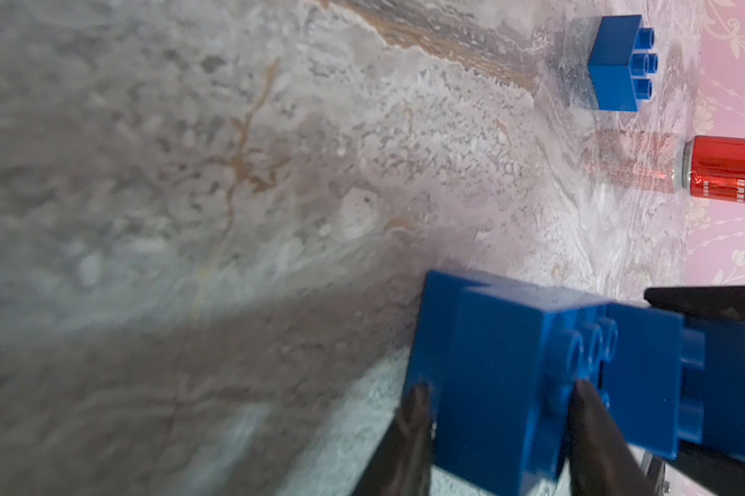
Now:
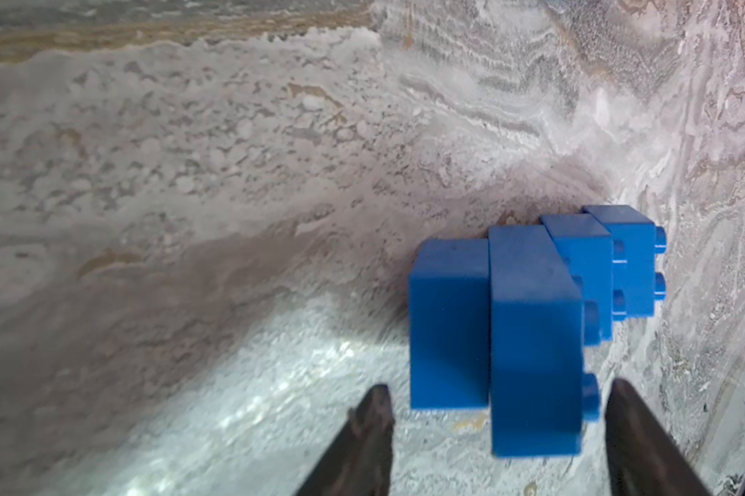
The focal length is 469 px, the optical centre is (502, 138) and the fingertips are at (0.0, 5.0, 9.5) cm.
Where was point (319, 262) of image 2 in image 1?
[480, 267]
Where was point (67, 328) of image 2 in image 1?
[369, 274]
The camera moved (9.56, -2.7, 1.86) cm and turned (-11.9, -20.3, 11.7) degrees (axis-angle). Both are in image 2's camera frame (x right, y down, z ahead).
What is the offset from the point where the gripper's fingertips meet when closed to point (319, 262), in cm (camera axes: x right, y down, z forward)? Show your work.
Same point in image 1: (480, 267)
Lens distortion: small
Corrected for the turn = (480, 267) rotated by (11.9, 20.3, -11.7) degrees = (666, 155)
Parallax in x = 666 - 319 = 347 px
Pixels from centre = 666 - 502 = 164 px
Depth = (focal length * move right - pixels from centre * move ahead) / parallax = (469 * 9.56 - 164 * 1.86) / 347 = (4483.64 - 305.04) / 347 = 4178.6 / 347 = 12.0 cm
Right of the camera ~ -4.7 cm
Down from the camera ~ 3.0 cm
Offset = (right, down, depth) - fingertips = (-4.7, 3.0, 12.0) - (0.0, 5.0, 9.5) = (-4.7, -2.0, 2.5) cm
Between the fingers? no
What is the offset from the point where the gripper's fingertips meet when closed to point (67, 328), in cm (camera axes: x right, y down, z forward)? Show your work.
Same point in image 1: (369, 274)
Lens distortion: small
Corrected for the turn = (369, 274) rotated by (11.9, 20.3, -11.7) degrees = (558, 176)
Parallax in x = 558 - 67 = 491 px
Pixels from centre = 558 - 502 = 56 px
Depth = (focal length * move right - pixels from centre * move ahead) / parallax = (469 * 9.56 - 56 * 1.86) / 491 = (4483.64 - 104.16) / 491 = 4379.48 / 491 = 8.9 cm
Right of the camera ~ -8.3 cm
Down from the camera ~ 3.4 cm
Offset = (right, down, depth) - fingertips = (-8.3, 3.4, 8.9) - (0.0, 5.0, 9.5) = (-8.3, -1.6, -0.6) cm
Between the fingers? no
